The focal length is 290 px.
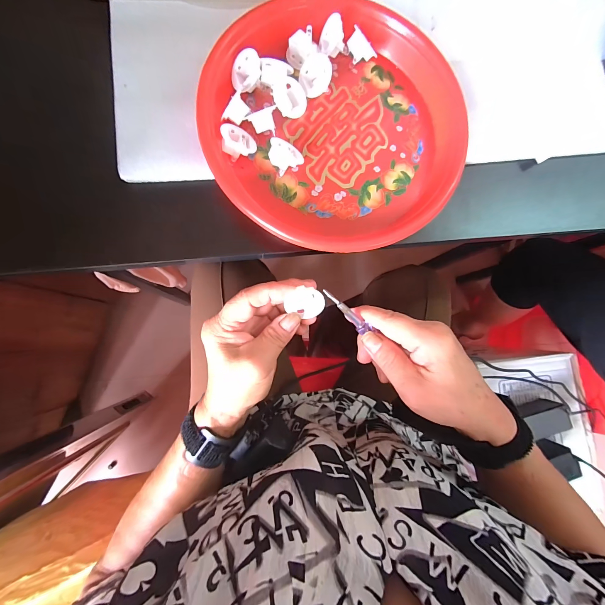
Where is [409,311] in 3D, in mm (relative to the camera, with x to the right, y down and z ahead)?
(165, 13, 443)

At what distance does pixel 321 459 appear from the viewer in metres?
0.220

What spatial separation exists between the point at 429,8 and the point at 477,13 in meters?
0.067

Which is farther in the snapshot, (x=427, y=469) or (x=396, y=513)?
(x=427, y=469)

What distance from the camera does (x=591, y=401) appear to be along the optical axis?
0.692 m

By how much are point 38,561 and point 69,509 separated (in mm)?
126

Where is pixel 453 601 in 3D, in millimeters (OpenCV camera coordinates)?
(80, 159, 153)

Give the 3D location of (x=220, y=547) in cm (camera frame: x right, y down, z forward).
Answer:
(-5.0, 15.0, 17.5)

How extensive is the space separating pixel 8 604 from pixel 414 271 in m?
0.704

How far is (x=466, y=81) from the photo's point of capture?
0.431 meters

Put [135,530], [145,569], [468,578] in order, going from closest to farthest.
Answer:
[468,578] < [145,569] < [135,530]

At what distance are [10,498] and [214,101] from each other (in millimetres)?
649

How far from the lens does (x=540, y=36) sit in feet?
1.192

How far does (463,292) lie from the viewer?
1.050 meters

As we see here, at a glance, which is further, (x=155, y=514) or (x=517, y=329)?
(x=517, y=329)

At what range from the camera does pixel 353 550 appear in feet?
0.547

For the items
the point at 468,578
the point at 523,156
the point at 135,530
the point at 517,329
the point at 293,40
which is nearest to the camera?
the point at 468,578

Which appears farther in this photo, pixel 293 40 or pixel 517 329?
pixel 517 329

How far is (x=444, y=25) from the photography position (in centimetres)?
41.6

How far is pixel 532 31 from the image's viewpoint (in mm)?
367

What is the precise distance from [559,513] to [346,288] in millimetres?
838

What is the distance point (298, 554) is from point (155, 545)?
0.363 ft

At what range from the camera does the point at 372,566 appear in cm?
16.2
